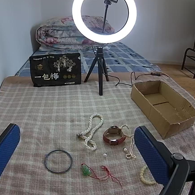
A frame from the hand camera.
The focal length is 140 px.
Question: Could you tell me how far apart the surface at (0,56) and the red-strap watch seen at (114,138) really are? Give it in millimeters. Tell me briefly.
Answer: ~644 millimetres

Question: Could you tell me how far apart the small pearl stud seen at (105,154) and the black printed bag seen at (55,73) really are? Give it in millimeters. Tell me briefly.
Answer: ~424 millimetres

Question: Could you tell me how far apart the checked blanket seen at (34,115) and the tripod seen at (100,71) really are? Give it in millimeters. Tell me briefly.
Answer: ~322 millimetres

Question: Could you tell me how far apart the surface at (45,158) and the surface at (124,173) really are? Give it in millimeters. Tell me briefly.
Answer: ~200 millimetres

